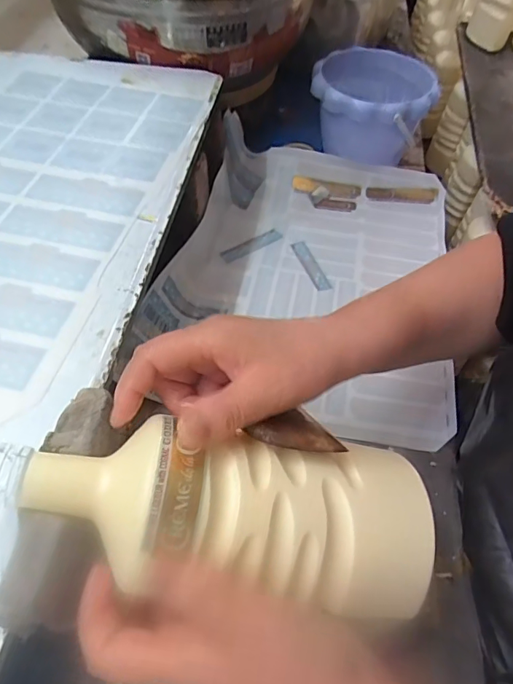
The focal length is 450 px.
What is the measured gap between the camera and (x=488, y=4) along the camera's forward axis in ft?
2.80

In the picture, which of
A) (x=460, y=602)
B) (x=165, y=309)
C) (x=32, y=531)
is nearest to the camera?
(x=32, y=531)

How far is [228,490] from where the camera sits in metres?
0.23

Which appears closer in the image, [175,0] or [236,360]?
[236,360]

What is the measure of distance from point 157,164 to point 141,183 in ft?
0.10

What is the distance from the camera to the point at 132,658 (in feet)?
0.65

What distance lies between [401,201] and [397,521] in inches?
19.22

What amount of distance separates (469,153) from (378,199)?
36.4cm

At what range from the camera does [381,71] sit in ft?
2.10

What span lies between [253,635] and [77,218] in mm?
336

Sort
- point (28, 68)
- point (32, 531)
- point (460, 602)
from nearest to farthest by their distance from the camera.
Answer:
point (32, 531) < point (460, 602) < point (28, 68)

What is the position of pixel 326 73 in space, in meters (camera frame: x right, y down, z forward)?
(0.101, -0.358, 0.640)

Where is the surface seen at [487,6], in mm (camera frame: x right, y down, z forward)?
(435, -613, 857)

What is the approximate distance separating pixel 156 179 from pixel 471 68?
2.363ft

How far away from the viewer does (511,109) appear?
0.74 m

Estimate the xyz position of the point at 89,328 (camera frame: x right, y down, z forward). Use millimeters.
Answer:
(-112, -6, 326)

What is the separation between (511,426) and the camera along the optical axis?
254mm

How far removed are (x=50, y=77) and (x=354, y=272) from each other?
0.39 meters

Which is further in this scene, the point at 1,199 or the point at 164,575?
the point at 1,199

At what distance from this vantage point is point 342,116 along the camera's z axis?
56.9 centimetres

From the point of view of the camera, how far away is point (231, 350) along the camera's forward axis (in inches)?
9.87

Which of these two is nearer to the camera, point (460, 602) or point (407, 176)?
point (460, 602)

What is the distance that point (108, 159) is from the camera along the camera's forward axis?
0.43 metres
